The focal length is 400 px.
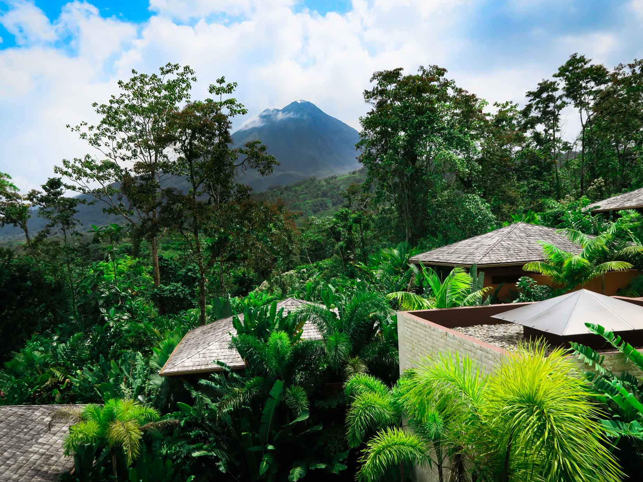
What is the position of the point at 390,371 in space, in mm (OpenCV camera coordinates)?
(1684, 3206, 9659)

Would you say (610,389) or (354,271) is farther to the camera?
(354,271)

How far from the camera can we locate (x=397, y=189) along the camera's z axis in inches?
1062

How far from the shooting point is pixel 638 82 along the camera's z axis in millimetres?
28029

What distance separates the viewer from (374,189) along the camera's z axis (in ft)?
95.6

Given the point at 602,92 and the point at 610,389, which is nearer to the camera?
the point at 610,389

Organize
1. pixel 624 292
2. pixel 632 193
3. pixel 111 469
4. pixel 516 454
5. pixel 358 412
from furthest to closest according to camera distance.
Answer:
pixel 632 193 → pixel 624 292 → pixel 111 469 → pixel 358 412 → pixel 516 454

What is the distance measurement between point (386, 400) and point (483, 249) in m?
10.5

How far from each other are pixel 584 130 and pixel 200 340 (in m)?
33.3

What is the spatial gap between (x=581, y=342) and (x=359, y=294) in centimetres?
544

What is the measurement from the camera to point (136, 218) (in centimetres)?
3758

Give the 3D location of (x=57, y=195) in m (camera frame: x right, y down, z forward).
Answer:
(-18.70, -3.23, 27.98)

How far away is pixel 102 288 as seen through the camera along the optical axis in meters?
18.9

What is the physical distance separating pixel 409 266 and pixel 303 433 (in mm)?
10808

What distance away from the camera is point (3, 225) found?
26.8 m

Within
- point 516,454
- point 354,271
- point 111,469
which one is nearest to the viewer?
point 516,454

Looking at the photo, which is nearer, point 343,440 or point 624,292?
point 343,440

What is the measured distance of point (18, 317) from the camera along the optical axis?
2089 centimetres

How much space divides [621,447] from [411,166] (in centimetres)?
2256

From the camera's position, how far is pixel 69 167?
82.0 feet

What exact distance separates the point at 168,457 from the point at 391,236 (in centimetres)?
2269

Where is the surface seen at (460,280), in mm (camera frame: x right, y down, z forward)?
(3631, 1042, 10407)

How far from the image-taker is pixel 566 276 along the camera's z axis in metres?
11.5
